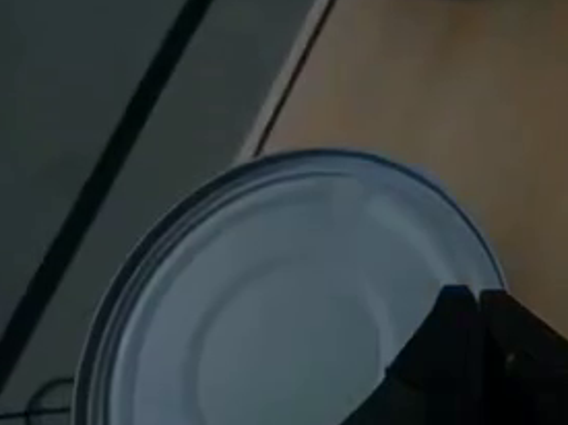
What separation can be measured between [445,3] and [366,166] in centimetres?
6.8

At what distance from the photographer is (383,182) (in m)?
0.13

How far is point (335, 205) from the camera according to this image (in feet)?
0.43

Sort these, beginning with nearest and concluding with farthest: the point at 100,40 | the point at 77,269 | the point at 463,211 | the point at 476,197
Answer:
the point at 463,211 < the point at 476,197 < the point at 77,269 < the point at 100,40

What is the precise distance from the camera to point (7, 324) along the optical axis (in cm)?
137.0

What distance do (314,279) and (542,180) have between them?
0.06 metres

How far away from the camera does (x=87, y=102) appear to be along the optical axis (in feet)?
4.96

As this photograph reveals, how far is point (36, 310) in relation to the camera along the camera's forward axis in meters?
1.35

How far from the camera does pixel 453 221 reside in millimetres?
122

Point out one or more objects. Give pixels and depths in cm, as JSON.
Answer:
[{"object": "silver lid", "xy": [434, 254], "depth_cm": 12.3}, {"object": "silver-lidded tin", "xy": [259, 318], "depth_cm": 13.5}]

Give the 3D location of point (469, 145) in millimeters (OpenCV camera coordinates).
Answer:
(44, -16, 152)

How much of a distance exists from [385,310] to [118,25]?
1.55m

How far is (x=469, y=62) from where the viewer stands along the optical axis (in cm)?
16.1

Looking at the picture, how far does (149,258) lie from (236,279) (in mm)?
17

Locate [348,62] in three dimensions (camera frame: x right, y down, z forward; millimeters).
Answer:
(17, -40, 177)

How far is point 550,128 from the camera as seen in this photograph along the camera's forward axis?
0.474 feet

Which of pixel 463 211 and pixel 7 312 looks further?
pixel 7 312

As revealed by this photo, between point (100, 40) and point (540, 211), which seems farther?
point (100, 40)
